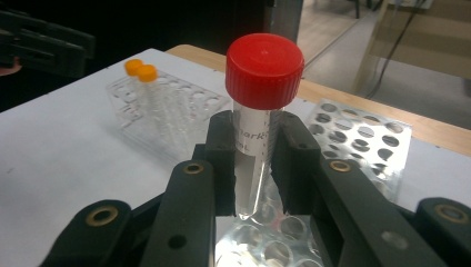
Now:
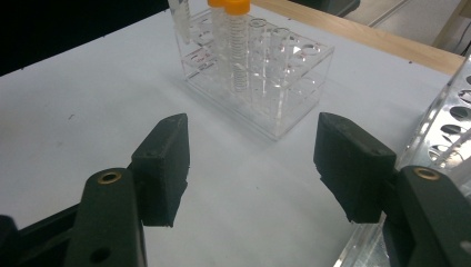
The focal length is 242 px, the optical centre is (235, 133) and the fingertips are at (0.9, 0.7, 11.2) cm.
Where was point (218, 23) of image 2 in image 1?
[137, 87]
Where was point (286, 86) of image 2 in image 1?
[191, 130]
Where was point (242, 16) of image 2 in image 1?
[152, 82]
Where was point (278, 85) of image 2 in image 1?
[184, 130]
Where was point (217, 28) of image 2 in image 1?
[137, 90]
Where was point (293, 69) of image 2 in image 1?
[197, 117]
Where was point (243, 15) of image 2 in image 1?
[153, 81]
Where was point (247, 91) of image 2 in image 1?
[168, 136]
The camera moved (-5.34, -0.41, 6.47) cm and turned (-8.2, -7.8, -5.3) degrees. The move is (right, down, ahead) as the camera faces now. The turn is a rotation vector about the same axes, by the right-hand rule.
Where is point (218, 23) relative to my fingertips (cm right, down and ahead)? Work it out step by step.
Same point in image 1: (137, 87)
Lens distortion: small
With the camera's turn undone = (137, 87) rotated by (8.2, 7.8, 5.3) degrees = (177, 45)
Shift in x = 177 - 218 = -41 px
Pixels from centre = 177 - 235 = -58 px
Depth = (focal length * move right - pixels from centre * move ahead) / shift = (242 * (-5.34) - (-58) * 6.47) / (-41) = (-1292.28 - (-375.26)) / (-41) = -917.02 / (-41) = 22.4 cm
Right of the camera = (x - centre x) * depth / focal length = (218 - 235) * 22.4 / 242 = -1.6 cm
Down from the camera = (y - centre y) * depth / focal length = (23 - 133) * 22.4 / 242 = -10.2 cm
Offset = (right, down, depth) - fingertips = (-1.6, -10.2, 22.4) - (0.9, 0.7, 11.2) = (-2.5, -10.9, 11.2) cm
Between the fingers? no
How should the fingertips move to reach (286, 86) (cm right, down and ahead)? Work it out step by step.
Same point in image 1: (191, 130)
Lens distortion: small
With the camera's turn undone = (191, 130) rotated by (8.2, 7.8, 5.3) degrees = (226, 93)
Shift in x = 226 - 286 = -60 px
Pixels from centre = 226 - 235 = -9 px
Depth = (focal length * move right - pixels from centre * move ahead) / shift = (242 * (-5.34) - (-9) * 6.47) / (-60) = (-1292.28 - (-58.23)) / (-60) = -1234.05 / (-60) = 20.6 cm
Right of the camera = (x - centre x) * depth / focal length = (286 - 235) * 20.6 / 242 = 4.3 cm
Down from the camera = (y - centre y) * depth / focal length = (86 - 133) * 20.6 / 242 = -4.0 cm
Offset = (right, down, depth) - fingertips = (4.3, -4.0, 20.6) - (0.9, 0.7, 11.2) = (3.4, -4.7, 9.4) cm
Between the fingers? no
